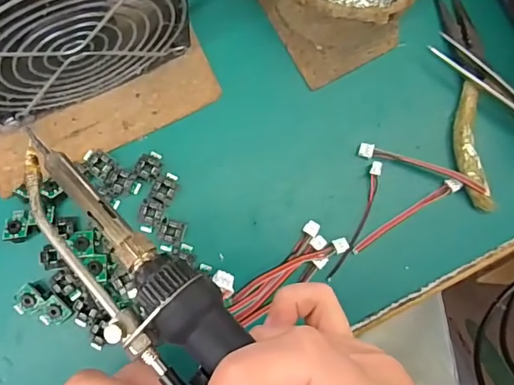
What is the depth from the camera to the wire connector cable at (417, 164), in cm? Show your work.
Edges: (358, 145), (489, 194)
True size across the view ≈ 8.2 cm
Size in the image = √((489 − 358)² + (194 − 145)²) = 140 px
Focal length ≈ 490 px
Distance from the camera = focal length × true size ÷ size in the image = 490 × 8.2 ÷ 140 = 28.7 cm
